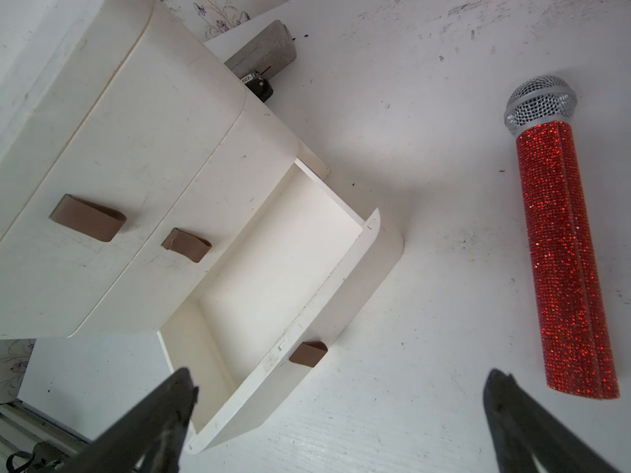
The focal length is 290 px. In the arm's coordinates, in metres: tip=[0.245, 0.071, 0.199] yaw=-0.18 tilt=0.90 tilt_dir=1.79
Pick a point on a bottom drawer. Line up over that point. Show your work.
Bottom drawer: at (321, 305)
Where the gripper would land: (430, 353)
Error right in the picture ≈ -0.073 m
Error up in the picture ≈ 0.037 m
Picture right, in the arm's axes = (cos(yaw), sin(yaw)) = (cos(-0.18), sin(-0.18)) = (0.984, -0.179)
Picture up, in the arm's axes = (-sin(yaw), cos(yaw)) = (0.179, 0.984)
Move = error right × picture right + error up × picture up = -0.073 × (0.984, -0.179) + 0.037 × (0.179, 0.984) = (-0.065, 0.049) m
New position = tip + move = (0.245, 0.071) + (-0.065, 0.049) = (0.180, 0.120) m
Length of the move = √((-0.065)² + 0.049²) = 0.081 m
Lined up before the move (within 0.02 m)? 0.081 ≥ 0.02, so no
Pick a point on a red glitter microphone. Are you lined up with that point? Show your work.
Red glitter microphone: at (559, 242)
Where the gripper would land: (430, 353)
Error right in the picture ≈ 0.104 m
Error up in the picture ≈ 0.076 m
Picture right, in the arm's axes = (cos(yaw), sin(yaw)) = (cos(-0.18), sin(-0.18)) = (0.984, -0.179)
Picture up, in the arm's axes = (-sin(yaw), cos(yaw)) = (0.179, 0.984)
Move = error right × picture right + error up × picture up = 0.104 × (0.984, -0.179) + 0.076 × (0.179, 0.984) = (0.116, 0.056) m
New position = tip + move = (0.245, 0.071) + (0.116, 0.056) = (0.361, 0.127) m
Length of the move = √(0.116² + 0.056²) = 0.129 m
Lined up (within 0.02 m)? 0.129 ≥ 0.02, so no
